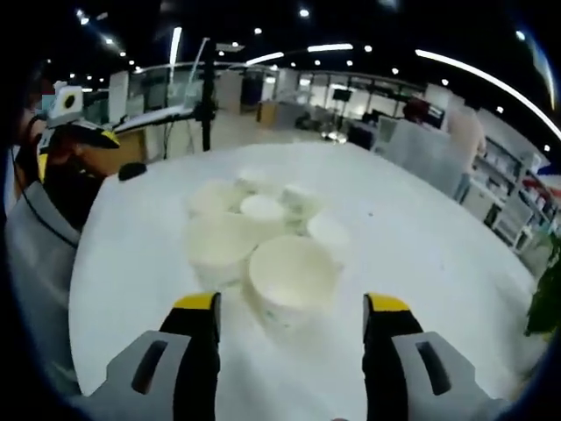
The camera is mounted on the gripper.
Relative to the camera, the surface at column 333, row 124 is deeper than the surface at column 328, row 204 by 431.0 cm.
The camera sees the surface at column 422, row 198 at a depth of 53.1 cm.
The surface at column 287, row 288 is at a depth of 13.1 cm.
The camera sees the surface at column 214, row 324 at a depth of 7.6 cm.
